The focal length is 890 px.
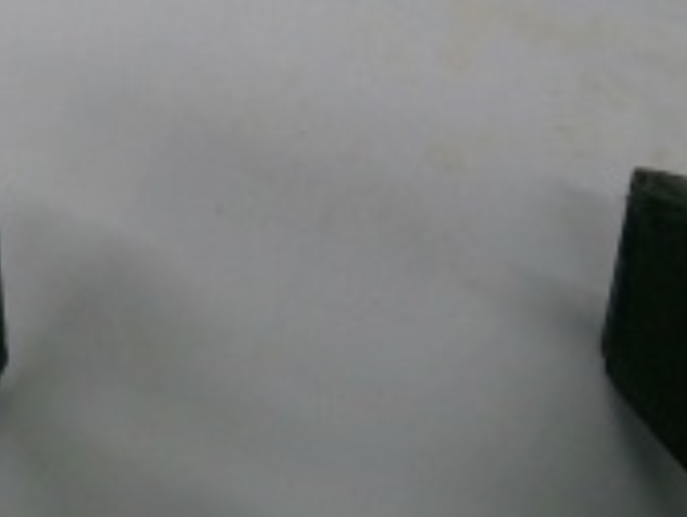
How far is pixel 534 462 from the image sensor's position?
0.449 ft

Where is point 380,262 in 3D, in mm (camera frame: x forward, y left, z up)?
(147, -5, 0)

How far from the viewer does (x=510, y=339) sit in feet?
0.469

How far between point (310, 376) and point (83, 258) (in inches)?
1.71

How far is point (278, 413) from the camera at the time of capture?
13.8 cm

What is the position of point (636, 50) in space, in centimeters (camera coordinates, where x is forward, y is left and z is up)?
(16.2, -5.1, 3.7)

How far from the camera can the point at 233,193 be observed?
0.151 m

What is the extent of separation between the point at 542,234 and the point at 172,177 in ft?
0.206

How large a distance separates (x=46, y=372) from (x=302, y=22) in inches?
3.09

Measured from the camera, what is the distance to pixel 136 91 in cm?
15.8

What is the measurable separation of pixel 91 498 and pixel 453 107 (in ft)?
0.290

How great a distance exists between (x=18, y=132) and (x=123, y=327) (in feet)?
0.143

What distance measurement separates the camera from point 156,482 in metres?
0.134

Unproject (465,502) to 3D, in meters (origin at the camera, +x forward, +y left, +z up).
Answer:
(0.134, -0.017, -0.035)

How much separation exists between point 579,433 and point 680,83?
0.211ft

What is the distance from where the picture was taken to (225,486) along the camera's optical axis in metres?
0.134

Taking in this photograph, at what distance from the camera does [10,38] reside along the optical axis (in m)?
0.162

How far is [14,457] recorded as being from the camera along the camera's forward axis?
13.4 cm
